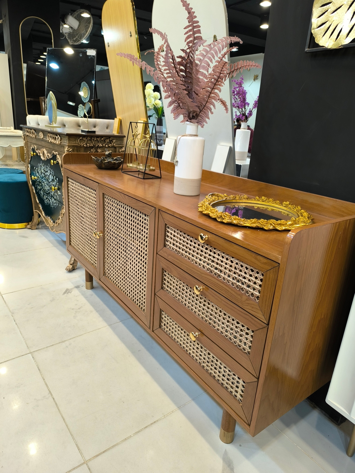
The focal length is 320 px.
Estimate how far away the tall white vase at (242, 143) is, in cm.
172.8
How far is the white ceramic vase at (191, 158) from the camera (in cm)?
150.5
